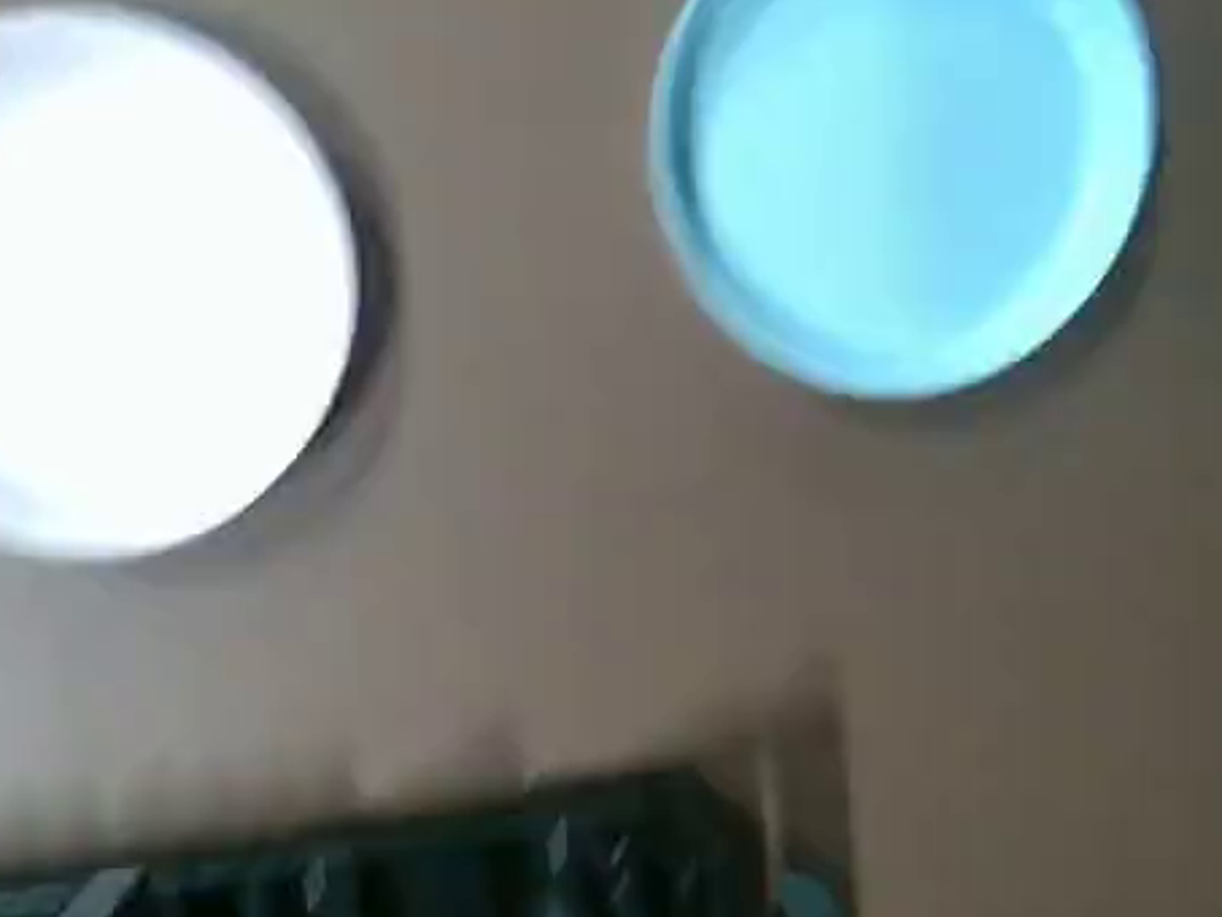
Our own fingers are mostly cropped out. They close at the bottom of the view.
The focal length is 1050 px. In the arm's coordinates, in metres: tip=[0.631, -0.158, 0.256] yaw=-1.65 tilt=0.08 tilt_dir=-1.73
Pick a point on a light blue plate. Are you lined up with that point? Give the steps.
Light blue plate: pixel (905, 122)
Where the gripper would land: (457, 581)
Offset right in the image ≈ 0.170 m
Offset up in the image ≈ 0.170 m
Image right, in the arm's axes = (cos(yaw), sin(yaw)) = (cos(-1.65), sin(-1.65)) = (-0.079, -0.997)
Image up, in the arm's axes = (-sin(yaw), cos(yaw)) = (0.997, -0.079)
Move = offset right * image right + offset up * image up = 0.170 * (-0.079, -0.997) + 0.170 * (0.997, -0.079) = (0.156, -0.183) m
Target = tip + move = (0.631, -0.158) + (0.156, -0.183) = (0.787, -0.341) m
Length of the move = sqrt(0.156^2 + (-0.183)^2) = 0.240 m
Lined up (within 0.02 m)? 0.240 >= 0.02, so no
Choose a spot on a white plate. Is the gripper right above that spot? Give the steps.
White plate: pixel (82, 284)
Where the gripper would land: (457, 581)
Offset right in the image ≈ -0.133 m
Offset up in the image ≈ 0.113 m
Image right, in the arm's axes = (cos(yaw), sin(yaw)) = (cos(-1.65), sin(-1.65)) = (-0.079, -0.997)
Image up, in the arm's axes = (-sin(yaw), cos(yaw)) = (0.997, -0.079)
Move = offset right * image right + offset up * image up = -0.133 * (-0.079, -0.997) + 0.113 * (0.997, -0.079) = (0.123, 0.124) m
Target = tip + move = (0.631, -0.158) + (0.123, 0.124) = (0.754, -0.034) m
Length of the move = sqrt(0.123^2 + 0.124^2) = 0.175 m
Lined up (within 0.02 m)? 0.175 >= 0.02, so no
